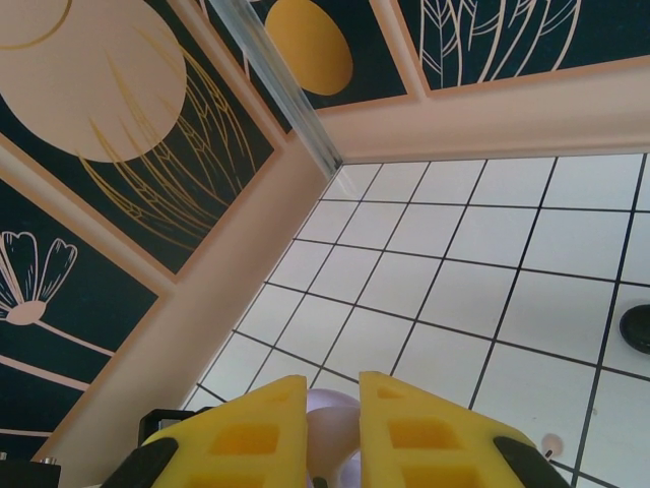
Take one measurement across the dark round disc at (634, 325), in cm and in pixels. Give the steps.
Real size ~ 3.9 cm
Edge pixels: (634, 307), (634, 348)
Apparent size = 348 - 307 = 41 px
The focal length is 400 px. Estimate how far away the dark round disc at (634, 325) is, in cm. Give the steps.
Depth = focal length * real size / apparent size = 400 * 3.9 / 41 = 38.0 cm
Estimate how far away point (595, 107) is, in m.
0.53
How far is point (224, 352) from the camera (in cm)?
65.7
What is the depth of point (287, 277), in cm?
69.8
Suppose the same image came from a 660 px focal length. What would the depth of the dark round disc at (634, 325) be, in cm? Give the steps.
Depth = focal length * real size / apparent size = 660 * 3.9 / 41 = 62.8 cm
